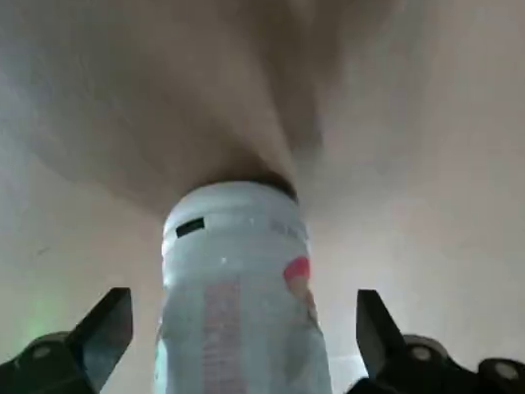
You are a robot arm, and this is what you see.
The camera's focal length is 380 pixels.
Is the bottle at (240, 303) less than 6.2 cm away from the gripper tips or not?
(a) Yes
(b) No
a

